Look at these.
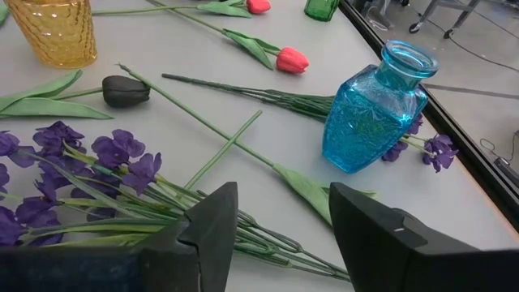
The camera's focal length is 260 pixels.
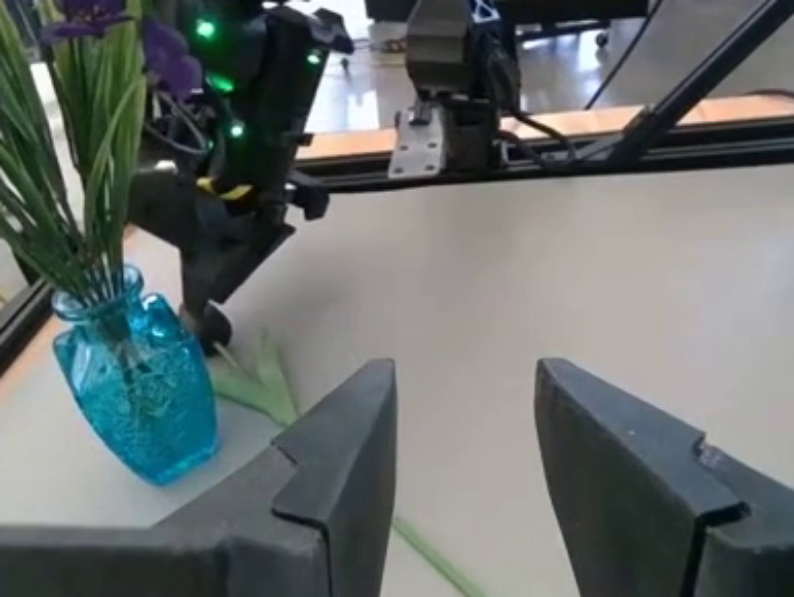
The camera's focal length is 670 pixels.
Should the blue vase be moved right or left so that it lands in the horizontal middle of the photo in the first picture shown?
left
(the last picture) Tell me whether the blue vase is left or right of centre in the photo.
left
